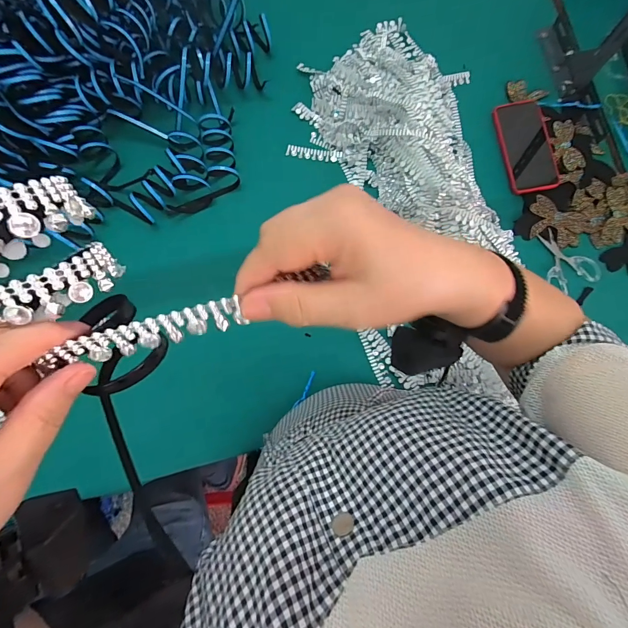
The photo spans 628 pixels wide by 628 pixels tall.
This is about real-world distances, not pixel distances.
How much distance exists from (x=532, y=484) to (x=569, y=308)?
0.146m

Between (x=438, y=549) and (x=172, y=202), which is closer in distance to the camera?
(x=438, y=549)

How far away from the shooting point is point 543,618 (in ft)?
0.519

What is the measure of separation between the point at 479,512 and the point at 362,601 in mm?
80

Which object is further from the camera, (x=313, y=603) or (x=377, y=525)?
(x=377, y=525)

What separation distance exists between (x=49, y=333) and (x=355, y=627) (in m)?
0.211

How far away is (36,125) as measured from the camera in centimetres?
58.1

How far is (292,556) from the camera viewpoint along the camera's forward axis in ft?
0.719

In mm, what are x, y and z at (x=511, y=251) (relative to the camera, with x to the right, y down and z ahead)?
(323, -103, 538)

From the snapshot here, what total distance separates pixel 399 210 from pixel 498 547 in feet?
1.533

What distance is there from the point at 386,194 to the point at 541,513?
1.540 ft

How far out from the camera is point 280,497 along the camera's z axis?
251 millimetres

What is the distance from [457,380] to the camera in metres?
0.521

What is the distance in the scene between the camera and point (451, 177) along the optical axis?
0.527 metres

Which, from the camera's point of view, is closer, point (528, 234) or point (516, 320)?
point (516, 320)

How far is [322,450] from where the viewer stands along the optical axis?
27.8 centimetres

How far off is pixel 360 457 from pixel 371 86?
591 mm

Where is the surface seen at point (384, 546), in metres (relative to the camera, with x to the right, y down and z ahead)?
(0.044, 0.138, 0.217)

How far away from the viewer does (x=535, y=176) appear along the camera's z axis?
0.785 metres

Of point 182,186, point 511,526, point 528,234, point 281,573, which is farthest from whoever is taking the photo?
point 182,186

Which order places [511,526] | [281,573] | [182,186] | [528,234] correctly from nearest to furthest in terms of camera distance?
[511,526]
[281,573]
[528,234]
[182,186]

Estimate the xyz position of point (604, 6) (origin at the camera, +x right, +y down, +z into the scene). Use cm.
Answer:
(61.0, -64.3, 63.9)

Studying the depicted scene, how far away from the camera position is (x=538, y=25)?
59.0 cm
